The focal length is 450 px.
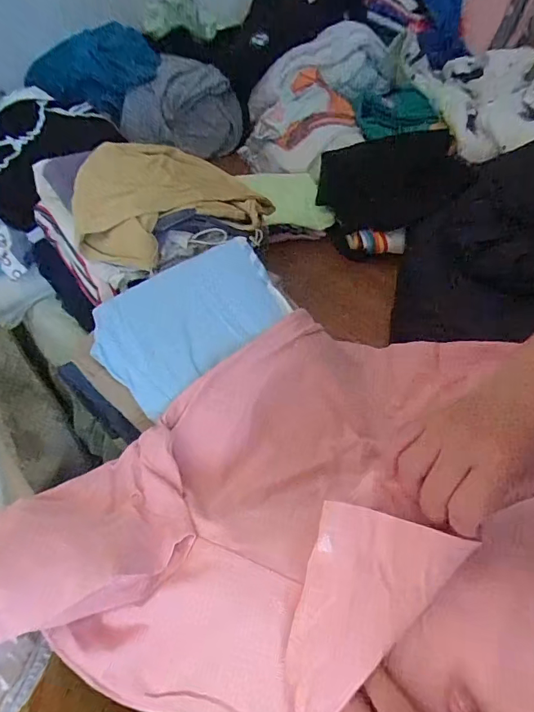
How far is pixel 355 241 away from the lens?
33.59 inches

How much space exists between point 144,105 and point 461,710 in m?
1.182

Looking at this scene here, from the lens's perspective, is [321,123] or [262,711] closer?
[262,711]

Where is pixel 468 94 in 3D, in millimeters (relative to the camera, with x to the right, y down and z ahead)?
(530, -687, 1171)

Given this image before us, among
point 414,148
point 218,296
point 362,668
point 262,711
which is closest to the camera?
point 362,668

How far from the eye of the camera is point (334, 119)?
3.397 ft

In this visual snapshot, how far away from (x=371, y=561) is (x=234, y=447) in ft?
0.585

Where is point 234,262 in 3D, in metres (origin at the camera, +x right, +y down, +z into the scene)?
(-0.040, -0.116, 0.556)

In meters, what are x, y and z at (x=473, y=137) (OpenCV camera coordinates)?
(0.447, -0.474, 0.965)

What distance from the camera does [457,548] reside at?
0.295 meters

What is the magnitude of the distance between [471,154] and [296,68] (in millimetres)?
520

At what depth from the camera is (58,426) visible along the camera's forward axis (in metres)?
0.915

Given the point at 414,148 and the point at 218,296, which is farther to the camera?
the point at 414,148

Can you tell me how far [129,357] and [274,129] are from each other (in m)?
0.784

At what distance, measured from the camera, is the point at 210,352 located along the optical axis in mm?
505

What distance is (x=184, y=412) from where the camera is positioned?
446 mm

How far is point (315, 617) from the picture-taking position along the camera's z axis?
0.297 m

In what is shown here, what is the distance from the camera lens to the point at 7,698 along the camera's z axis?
0.347 m

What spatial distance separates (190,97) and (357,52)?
1.622ft

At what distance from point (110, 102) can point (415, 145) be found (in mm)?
703

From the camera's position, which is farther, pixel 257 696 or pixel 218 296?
pixel 218 296

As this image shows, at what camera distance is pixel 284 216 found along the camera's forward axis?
2.828 feet

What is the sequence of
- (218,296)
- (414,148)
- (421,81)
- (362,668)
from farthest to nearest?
(421,81) > (414,148) > (218,296) > (362,668)
